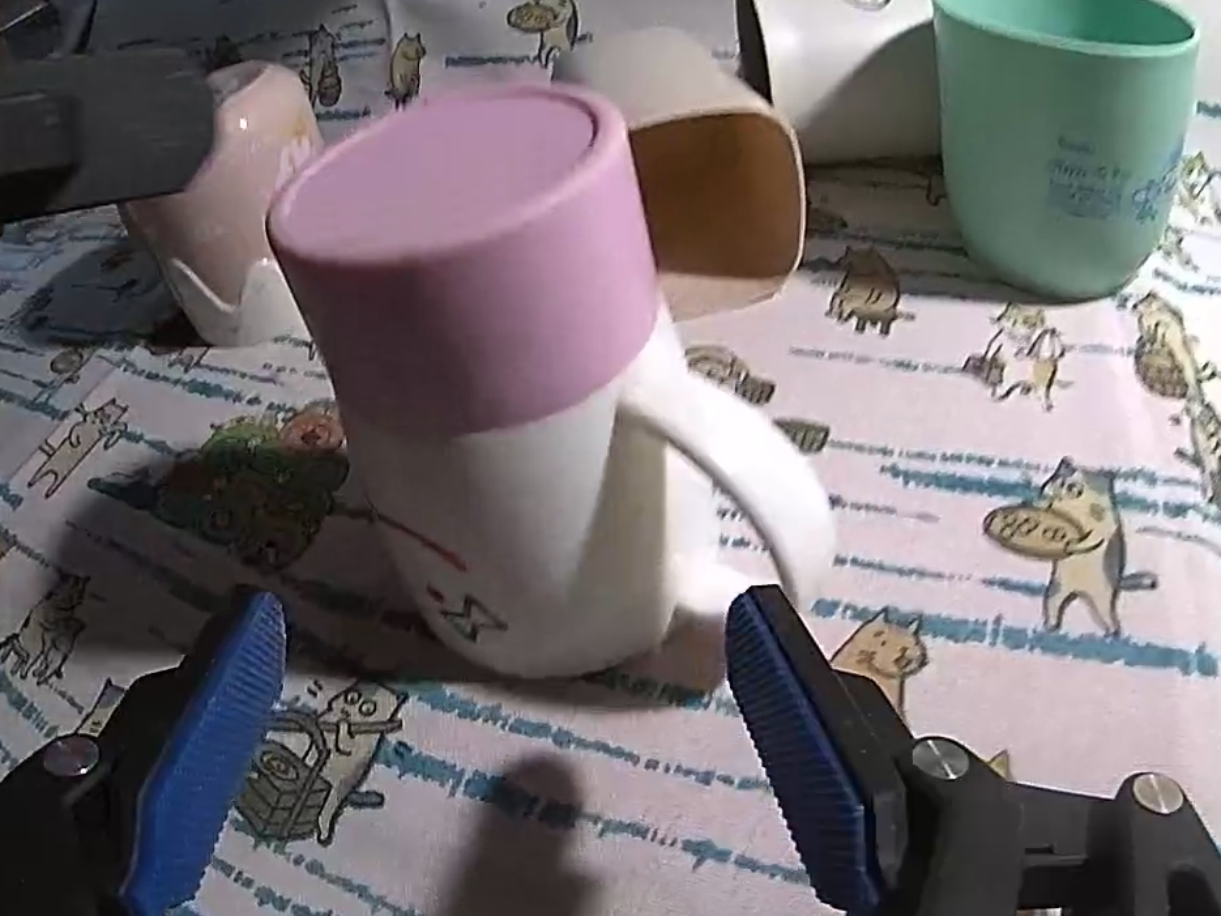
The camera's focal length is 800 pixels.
> Horizontally, relative to the beige square cup near (718, 167), is the green cup near (1067, 80) left or right in the picture?
Right
> Left or right: which way does the beige square cup near (718, 167) travel to reach the cat-print cloth near (1155, 498) in this shot?
Right
> In the photo, is the cat-print cloth near (1155, 498) further right or further left than the pale pink cup near (538, 444)?
Right
> Looking at the gripper camera image, is the pale pink cup near (538, 444) wider than 3cm?
Yes
> Camera-relative depth: does the cat-print cloth near (1155, 498) move closer or farther to get to the beige square cup near (718, 167)?
Farther
> camera-relative depth of the pale pink cup near (538, 444) versus the beige square cup near (718, 167): farther or closer?
Closer
